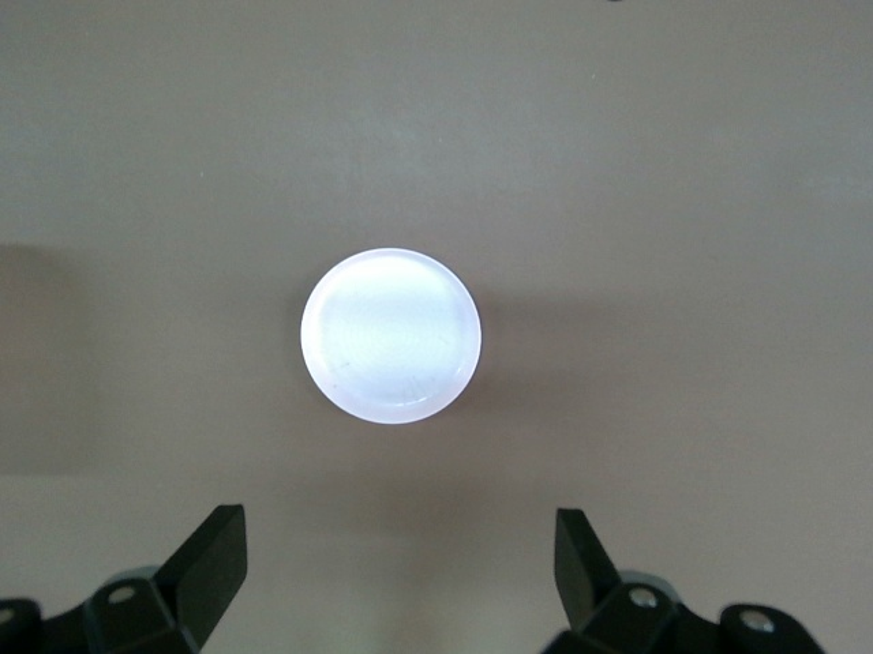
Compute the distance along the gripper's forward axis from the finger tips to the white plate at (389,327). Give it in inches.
16 in

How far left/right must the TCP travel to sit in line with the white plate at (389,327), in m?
0.04 m to the left

